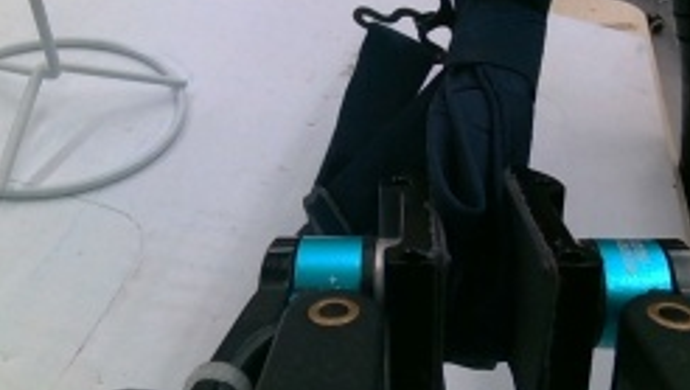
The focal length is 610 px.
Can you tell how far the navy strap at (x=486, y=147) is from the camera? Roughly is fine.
Maybe 0.09 meters.
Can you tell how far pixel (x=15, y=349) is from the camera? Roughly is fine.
Maybe 0.25 meters.
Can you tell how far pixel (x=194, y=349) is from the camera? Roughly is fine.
Maybe 0.25 meters.
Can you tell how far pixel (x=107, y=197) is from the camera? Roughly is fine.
Maybe 0.31 meters.
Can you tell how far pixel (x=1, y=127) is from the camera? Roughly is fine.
Maybe 0.34 meters.
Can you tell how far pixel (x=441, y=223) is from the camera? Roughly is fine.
Maybe 0.09 meters.
